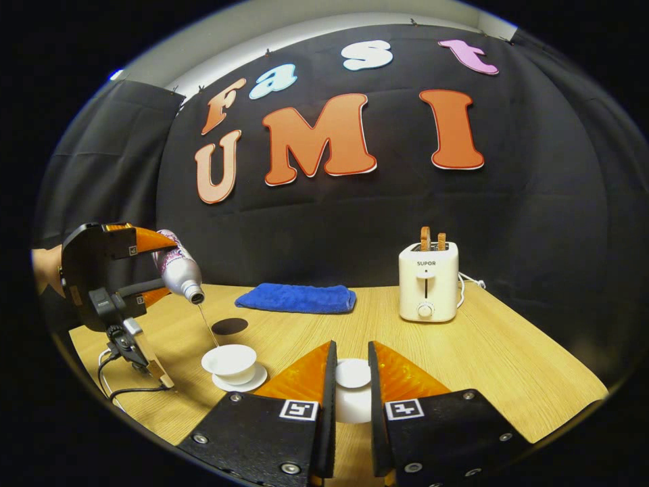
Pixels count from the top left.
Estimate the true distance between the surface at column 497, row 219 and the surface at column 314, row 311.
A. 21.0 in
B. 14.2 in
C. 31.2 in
A
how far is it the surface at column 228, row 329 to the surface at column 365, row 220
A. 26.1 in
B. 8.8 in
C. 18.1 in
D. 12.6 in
C
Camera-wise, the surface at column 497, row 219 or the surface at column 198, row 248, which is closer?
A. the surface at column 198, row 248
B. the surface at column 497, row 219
B
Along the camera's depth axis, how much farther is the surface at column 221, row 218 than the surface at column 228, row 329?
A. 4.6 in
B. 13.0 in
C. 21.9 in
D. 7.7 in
B
